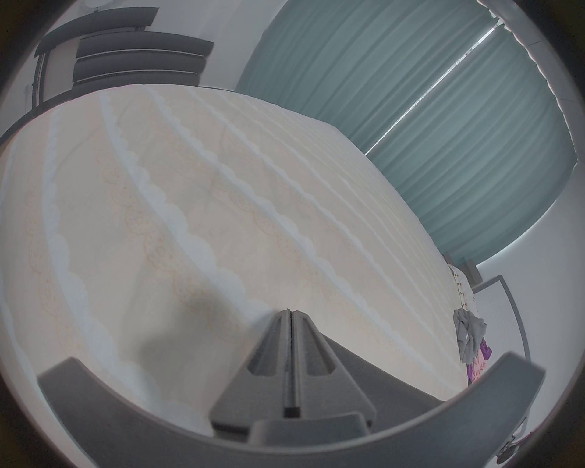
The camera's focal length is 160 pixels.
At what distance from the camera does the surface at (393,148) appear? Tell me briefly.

Maybe 1114 mm.

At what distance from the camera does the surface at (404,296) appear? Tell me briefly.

Maybe 230 mm.

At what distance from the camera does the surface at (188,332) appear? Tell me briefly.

Maybe 69 mm.

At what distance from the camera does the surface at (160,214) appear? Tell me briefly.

Maybe 91 mm.

